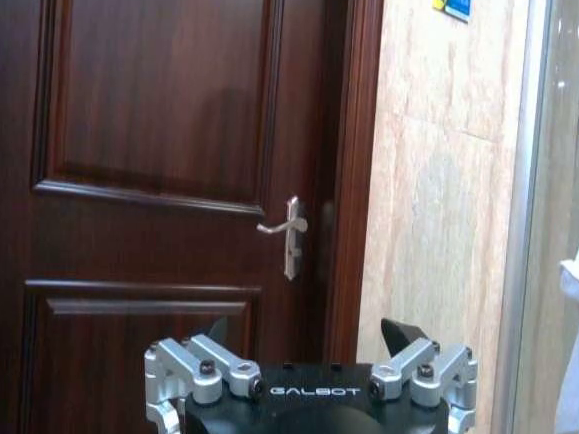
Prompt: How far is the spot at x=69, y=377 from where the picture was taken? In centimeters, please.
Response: About 61.1 cm

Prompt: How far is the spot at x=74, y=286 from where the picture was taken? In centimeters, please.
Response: About 60.4 cm

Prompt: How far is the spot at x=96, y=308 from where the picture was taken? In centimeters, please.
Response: About 62.0 cm

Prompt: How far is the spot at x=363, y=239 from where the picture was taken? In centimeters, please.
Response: About 69.1 cm

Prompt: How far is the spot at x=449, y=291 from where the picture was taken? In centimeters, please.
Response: About 82.5 cm

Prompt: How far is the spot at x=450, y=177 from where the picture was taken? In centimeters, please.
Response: About 81.0 cm

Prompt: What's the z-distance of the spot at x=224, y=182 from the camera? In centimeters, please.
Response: About 70.1 cm

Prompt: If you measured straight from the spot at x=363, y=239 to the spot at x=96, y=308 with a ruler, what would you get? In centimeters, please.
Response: About 54.4 cm

